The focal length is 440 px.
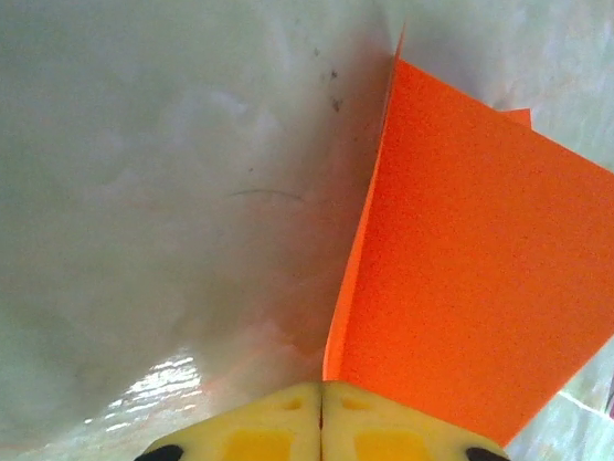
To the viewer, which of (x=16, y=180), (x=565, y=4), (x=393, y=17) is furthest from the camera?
(x=565, y=4)

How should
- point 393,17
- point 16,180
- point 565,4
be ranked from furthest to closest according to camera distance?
point 565,4
point 393,17
point 16,180

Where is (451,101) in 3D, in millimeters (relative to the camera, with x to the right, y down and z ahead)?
(39, -35, 118)

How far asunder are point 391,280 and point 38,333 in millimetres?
87

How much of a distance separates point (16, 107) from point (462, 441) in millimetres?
87

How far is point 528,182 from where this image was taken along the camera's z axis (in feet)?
0.39

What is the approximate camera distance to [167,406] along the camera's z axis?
10.0 centimetres

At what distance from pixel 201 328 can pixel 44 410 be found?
0.03 metres

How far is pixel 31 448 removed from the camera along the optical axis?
83 millimetres

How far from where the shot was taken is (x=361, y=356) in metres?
0.13

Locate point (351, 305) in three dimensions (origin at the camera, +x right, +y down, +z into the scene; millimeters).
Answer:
(13, 22, 128)

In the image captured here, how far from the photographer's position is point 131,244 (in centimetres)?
8.6

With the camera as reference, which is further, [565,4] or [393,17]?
[565,4]

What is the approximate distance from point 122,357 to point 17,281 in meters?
0.03

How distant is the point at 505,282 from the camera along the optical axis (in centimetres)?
12.3

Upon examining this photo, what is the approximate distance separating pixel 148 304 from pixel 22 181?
3.3 cm

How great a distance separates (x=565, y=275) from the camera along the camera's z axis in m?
0.12

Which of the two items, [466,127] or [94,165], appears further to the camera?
[466,127]

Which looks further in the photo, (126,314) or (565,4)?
(565,4)

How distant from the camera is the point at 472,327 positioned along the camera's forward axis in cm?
12.5

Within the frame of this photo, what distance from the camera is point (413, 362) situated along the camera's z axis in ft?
0.42

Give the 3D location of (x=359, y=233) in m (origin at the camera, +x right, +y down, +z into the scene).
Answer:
(0.015, 0.001, 0.123)

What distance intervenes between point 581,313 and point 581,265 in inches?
0.56
